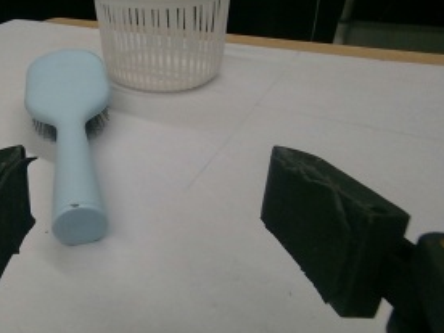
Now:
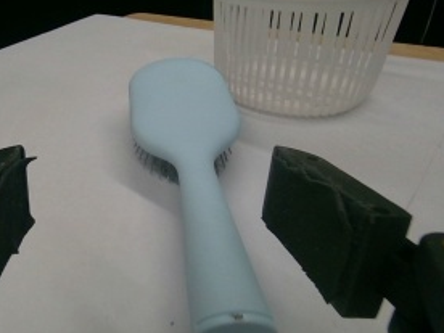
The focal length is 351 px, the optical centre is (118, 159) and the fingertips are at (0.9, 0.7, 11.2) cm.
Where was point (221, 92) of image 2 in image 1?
[97, 72]
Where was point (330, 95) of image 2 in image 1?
[183, 73]
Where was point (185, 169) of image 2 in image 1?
[61, 127]
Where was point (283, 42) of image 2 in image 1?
[150, 35]
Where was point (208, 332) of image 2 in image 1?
[59, 219]
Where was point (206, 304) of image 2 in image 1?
[58, 203]
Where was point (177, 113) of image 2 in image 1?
[60, 88]
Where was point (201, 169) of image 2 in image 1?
[72, 125]
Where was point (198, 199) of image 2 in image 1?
[65, 144]
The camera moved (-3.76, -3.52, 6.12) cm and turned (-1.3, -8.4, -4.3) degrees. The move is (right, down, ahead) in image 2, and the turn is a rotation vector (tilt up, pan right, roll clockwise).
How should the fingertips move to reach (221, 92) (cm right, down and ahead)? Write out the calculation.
Same point in image 1: (97, 72)
Lens distortion: small
Corrected for the turn = (97, 72) rotated by (1.3, 8.4, 4.3) degrees = (156, 64)
Parallax in x = 156 − 221 = -65 px
Pixels from centre = 156 − 118 = 38 px
Depth = (focal length × move right − pixels from centre × move ahead) / parallax = (351 × (-3.76) − 38 × 6.12) / (-65) = (-1319.76 − 232.56) / (-65) = -1552.32 / (-65) = 23.9 cm
Right of the camera = (x − centre x) × depth / focal length = (221 − 118) × 23.9 / 351 = 7.0 cm
Down from the camera = (y − centre y) × depth / focal length = (92 − 159) × 23.9 / 351 = -4.6 cm
From the fingertips = (right, down, depth) − fingertips = (7.0, -4.6, 23.9) − (0.9, 0.7, 11.2) = (6.1, -5.3, 12.7) cm
If I closed now, would that point be between the fingertips? no
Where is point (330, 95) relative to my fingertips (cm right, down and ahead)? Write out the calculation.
Same point in image 1: (183, 73)
Lens distortion: small
Corrected for the turn = (183, 73) rotated by (1.3, 8.4, 4.3) degrees = (246, 68)
Parallax in x = 246 − 330 = -84 px
Pixels from centre = 246 − 118 = 128 px
Depth = (focal length × move right − pixels from centre × move ahead) / parallax = (351 × (-3.76) − 128 × 6.12) / (-84) = (-1319.76 − 783.36) / (-84) = -2103.12 / (-84) = 25.0 cm
Right of the camera = (x − centre x) × depth / focal length = (330 − 118) × 25.0 / 351 = 15.1 cm
Down from the camera = (y − centre y) × depth / focal length = (95 − 159) × 25.0 / 351 = -4.6 cm
From the fingertips = (right, down, depth) − fingertips = (15.1, -4.6, 25.0) − (0.9, 0.7, 11.2) = (14.2, -5.3, 13.8) cm
If I closed now, would that point be between the fingertips? no
